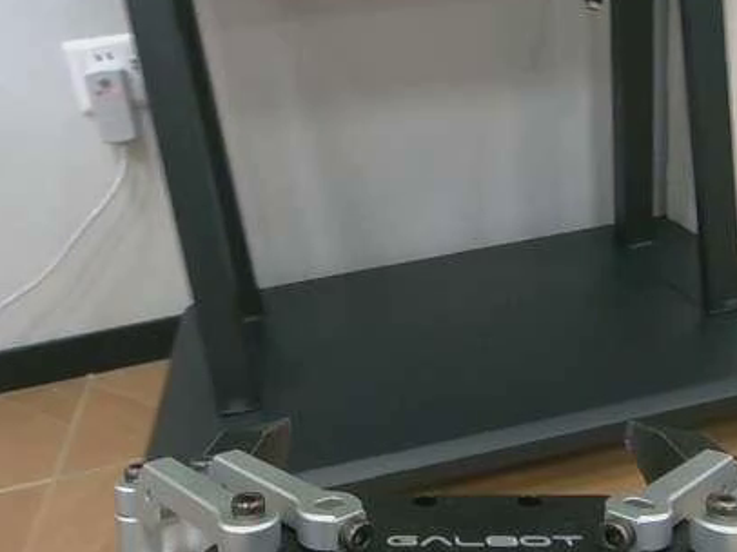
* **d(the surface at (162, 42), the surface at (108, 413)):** 19.8 in
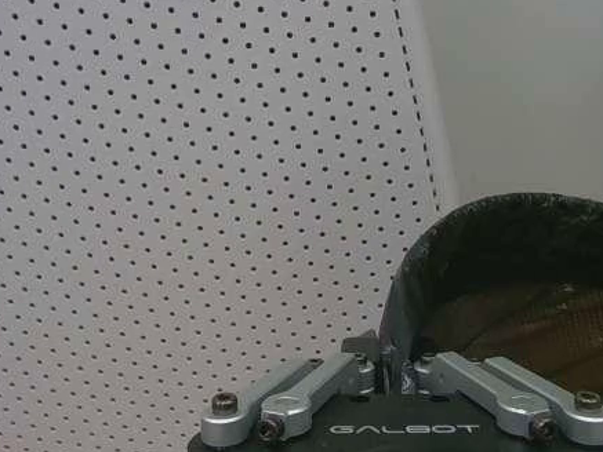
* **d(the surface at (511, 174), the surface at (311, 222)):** 25.7 in
